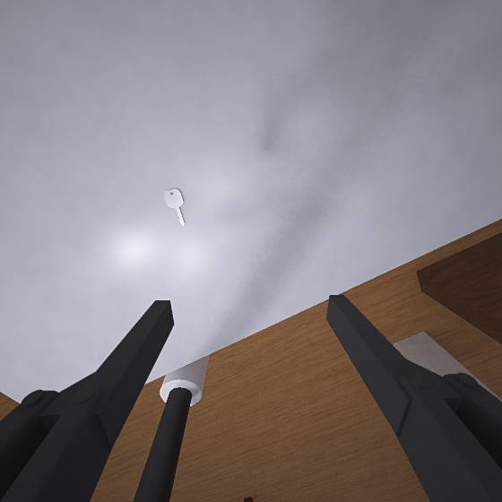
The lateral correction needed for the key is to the left.
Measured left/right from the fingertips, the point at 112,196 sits 20 centimetres left.
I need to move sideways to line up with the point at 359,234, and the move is 19 centimetres right.
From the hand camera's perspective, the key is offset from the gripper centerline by 4 centimetres up.
